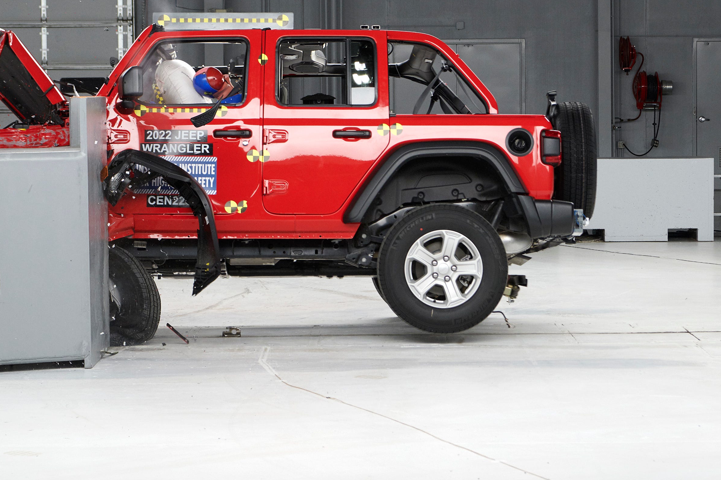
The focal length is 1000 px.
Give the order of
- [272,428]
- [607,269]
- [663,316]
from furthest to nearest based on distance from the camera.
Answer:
1. [607,269]
2. [663,316]
3. [272,428]

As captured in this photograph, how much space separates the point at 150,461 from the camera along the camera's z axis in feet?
12.0

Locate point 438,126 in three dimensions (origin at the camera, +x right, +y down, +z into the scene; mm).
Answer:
(491, -712, 6207)

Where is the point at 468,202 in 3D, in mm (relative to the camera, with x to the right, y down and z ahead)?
(707, -249, 6487)

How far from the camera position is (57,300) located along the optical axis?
5.15 metres

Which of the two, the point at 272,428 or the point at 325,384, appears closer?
the point at 272,428

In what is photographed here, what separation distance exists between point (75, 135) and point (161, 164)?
2.04ft

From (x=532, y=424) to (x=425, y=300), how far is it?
1964 mm

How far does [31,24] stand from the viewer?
16033mm

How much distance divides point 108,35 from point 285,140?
1082 cm

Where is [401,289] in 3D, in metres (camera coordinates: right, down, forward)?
(0.25, 0.30, 5.98)

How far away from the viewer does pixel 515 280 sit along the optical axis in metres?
6.45

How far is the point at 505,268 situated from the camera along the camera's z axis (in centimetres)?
597

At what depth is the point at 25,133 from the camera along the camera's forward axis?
19.8ft

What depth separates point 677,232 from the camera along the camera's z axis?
1416cm

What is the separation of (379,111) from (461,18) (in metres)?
10.8

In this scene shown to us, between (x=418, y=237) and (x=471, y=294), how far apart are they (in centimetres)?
47

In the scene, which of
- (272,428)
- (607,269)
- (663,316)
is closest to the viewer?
(272,428)

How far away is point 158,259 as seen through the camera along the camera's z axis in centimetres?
639

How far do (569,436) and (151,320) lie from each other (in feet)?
9.77

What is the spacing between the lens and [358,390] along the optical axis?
188 inches

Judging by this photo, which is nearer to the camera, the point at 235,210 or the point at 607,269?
the point at 235,210

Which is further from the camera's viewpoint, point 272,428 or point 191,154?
point 191,154
